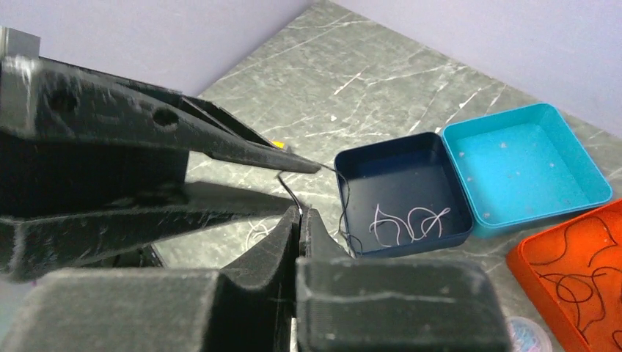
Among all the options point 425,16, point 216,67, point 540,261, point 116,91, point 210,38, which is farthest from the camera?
point 216,67

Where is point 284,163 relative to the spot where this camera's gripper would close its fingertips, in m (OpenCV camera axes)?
(-0.010, -0.024, 0.006)

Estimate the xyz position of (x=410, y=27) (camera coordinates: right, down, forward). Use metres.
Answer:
(0.209, -0.328, 0.706)

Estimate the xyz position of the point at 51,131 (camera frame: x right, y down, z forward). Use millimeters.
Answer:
(-80, -13, 95)

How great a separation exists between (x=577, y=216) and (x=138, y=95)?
0.53m

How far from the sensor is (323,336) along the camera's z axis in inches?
1.15

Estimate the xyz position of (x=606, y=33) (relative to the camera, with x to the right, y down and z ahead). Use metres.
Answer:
(0.407, -0.198, 0.443)

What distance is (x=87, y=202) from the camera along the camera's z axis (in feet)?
0.41

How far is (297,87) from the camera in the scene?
729 mm

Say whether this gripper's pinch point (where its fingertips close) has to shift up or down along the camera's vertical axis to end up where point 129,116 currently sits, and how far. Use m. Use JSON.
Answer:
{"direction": "up", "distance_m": 0.039}

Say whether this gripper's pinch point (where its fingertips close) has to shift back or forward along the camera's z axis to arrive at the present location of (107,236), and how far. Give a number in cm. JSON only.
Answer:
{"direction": "back", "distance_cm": 3.0}

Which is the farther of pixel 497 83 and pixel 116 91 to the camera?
pixel 497 83

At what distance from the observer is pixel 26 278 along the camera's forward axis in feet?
0.33

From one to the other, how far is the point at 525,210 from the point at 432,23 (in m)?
0.41

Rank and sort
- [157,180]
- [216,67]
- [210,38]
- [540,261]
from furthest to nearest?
[216,67]
[210,38]
[540,261]
[157,180]

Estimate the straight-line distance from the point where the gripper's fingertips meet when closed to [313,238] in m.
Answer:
0.05

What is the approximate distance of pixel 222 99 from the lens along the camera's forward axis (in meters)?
0.76

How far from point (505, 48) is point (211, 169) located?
612 mm

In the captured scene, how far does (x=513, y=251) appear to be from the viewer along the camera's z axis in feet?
1.46

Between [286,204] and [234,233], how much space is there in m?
0.45

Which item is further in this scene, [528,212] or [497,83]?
[497,83]

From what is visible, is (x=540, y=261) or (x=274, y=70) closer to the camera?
(x=540, y=261)

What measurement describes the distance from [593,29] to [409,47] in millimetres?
330

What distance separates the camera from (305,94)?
713mm

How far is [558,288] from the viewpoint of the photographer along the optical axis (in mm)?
437

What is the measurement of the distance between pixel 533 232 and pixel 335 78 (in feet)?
1.57

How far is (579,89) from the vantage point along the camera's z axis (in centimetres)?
52.0
